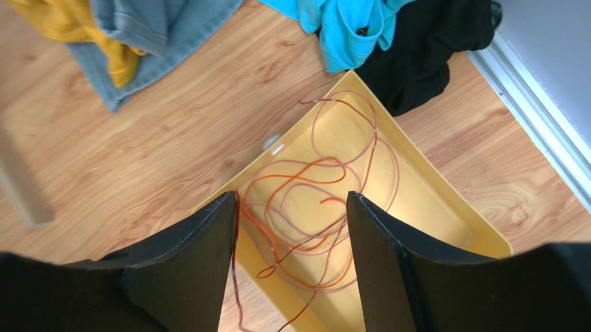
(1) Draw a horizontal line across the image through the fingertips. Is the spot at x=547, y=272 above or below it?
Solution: Below.
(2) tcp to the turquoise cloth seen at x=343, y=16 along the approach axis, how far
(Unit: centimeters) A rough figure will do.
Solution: 18 centimeters.
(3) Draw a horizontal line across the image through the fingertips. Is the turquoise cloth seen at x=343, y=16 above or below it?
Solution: Above.
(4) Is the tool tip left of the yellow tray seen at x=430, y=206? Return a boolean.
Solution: True
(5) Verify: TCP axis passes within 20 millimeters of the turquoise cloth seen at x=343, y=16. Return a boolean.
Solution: False
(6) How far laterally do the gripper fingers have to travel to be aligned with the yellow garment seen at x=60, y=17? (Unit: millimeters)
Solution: Left by 229 millimeters.
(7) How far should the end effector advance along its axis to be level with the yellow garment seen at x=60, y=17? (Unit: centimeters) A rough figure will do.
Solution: 22 centimeters.
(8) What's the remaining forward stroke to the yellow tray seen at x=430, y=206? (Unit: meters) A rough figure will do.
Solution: 0.07 meters.
